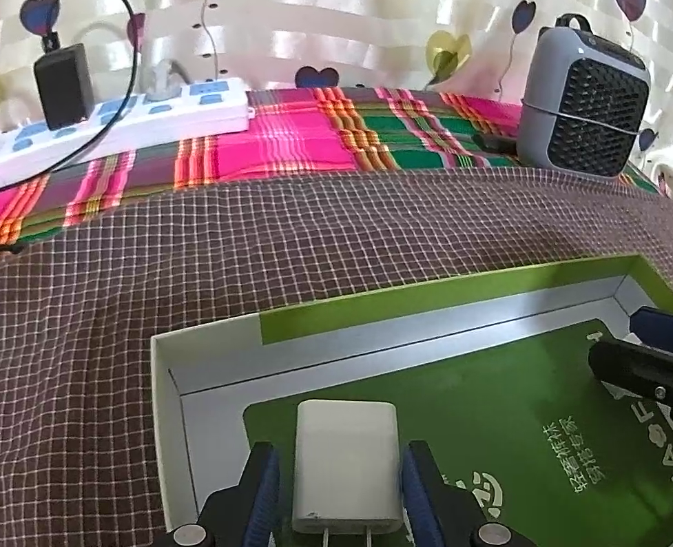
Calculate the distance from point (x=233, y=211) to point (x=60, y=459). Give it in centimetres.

I'd say 15.9cm.

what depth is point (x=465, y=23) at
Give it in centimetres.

About 38.1cm from the camera.

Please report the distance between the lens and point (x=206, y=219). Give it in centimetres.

About 22.5cm.

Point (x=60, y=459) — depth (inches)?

Maybe 4.8in.

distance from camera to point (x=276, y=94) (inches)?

Roughly 15.6in.

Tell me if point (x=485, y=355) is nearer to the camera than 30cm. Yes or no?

yes

